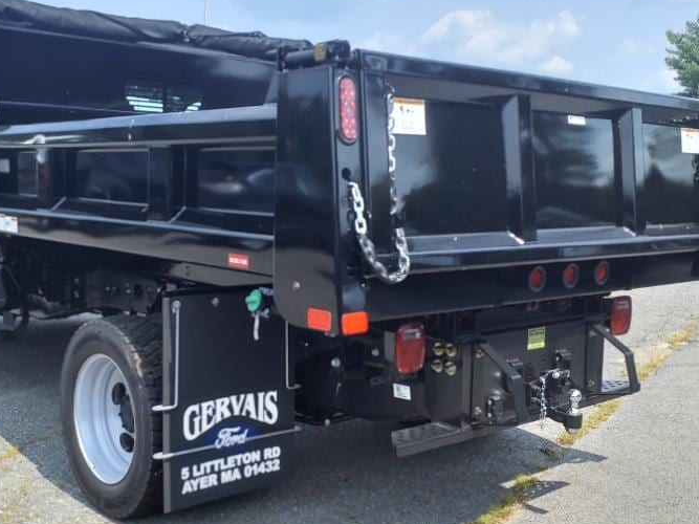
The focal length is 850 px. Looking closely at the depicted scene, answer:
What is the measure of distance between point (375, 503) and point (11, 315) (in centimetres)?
283

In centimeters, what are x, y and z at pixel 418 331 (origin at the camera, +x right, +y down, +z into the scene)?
(27, 27, 336)

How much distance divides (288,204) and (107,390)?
1.72 meters

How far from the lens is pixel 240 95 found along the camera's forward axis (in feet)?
20.3

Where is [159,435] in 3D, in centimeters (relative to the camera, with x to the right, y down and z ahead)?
(-80, 73, 353)

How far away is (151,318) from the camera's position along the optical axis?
3818 millimetres

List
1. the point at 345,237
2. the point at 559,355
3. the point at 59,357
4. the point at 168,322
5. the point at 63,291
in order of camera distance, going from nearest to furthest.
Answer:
the point at 345,237, the point at 168,322, the point at 559,355, the point at 63,291, the point at 59,357

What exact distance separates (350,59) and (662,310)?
28.6 feet

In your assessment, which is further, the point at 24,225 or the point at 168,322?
the point at 24,225

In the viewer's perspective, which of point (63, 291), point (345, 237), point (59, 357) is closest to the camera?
point (345, 237)

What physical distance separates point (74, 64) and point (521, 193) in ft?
11.5

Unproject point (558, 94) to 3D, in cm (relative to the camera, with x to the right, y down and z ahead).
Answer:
(87, -70, 364)

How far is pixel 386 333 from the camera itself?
3.36 m

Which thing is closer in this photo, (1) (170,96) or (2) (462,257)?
(2) (462,257)

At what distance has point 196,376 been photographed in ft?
11.6

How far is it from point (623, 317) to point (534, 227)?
4.20 ft

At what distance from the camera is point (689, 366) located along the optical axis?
7.50 meters

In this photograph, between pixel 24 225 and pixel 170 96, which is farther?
pixel 170 96

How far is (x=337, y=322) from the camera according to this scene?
282 cm

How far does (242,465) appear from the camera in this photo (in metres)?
3.72

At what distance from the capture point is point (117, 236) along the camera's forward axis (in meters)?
3.89

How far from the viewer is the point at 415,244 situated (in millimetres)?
3112

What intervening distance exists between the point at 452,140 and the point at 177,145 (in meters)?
1.15
